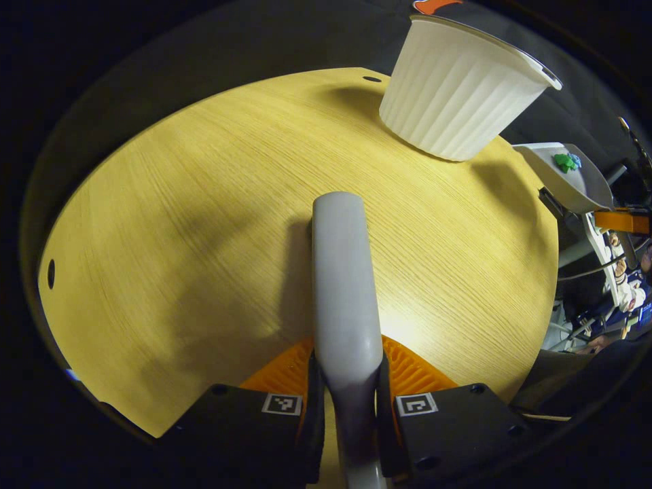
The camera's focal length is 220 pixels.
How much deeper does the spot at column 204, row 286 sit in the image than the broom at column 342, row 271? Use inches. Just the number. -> 1.7
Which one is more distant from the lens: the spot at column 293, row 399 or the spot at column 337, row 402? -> spot at column 337, row 402
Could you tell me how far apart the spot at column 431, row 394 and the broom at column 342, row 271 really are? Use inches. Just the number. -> 3.2
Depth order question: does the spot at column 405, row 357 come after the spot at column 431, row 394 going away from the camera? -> yes
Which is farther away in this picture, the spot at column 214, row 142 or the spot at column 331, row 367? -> spot at column 214, row 142
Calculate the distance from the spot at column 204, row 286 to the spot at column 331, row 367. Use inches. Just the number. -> 4.9
